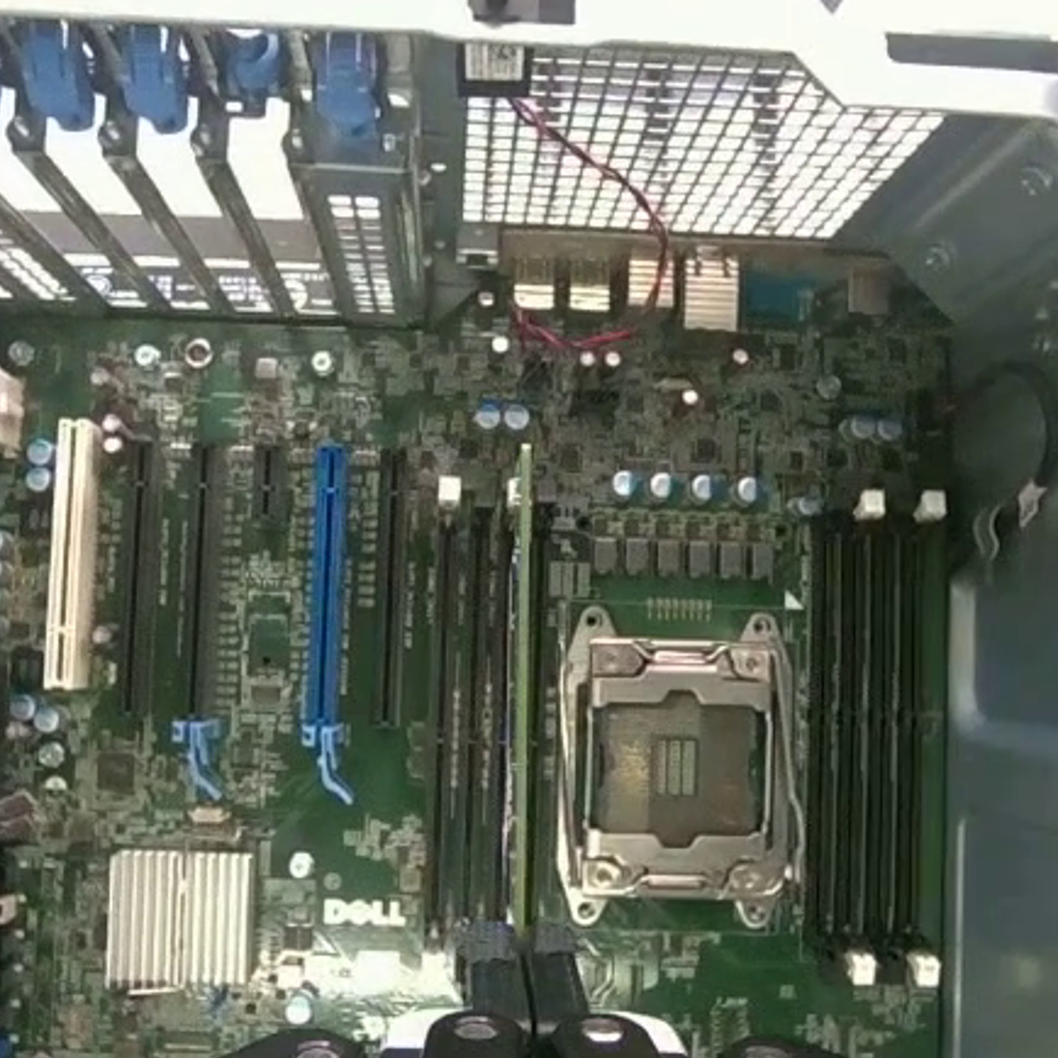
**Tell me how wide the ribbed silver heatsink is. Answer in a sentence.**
The real width of the ribbed silver heatsink is roughly 4.5 cm.

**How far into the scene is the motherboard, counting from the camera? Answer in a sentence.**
The depth of the motherboard is 31.1 cm.

